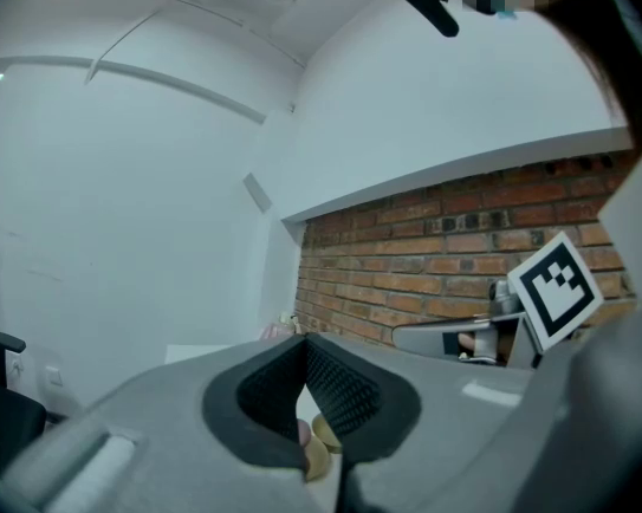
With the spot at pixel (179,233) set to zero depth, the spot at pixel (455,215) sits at -26.0 centimeters.
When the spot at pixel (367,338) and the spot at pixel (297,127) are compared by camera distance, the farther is the spot at pixel (297,127).
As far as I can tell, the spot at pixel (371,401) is 5.7 centimeters from the camera.
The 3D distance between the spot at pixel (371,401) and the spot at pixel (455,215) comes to 56.7 centimeters.
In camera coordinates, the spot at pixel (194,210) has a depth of 75.8 centimeters.
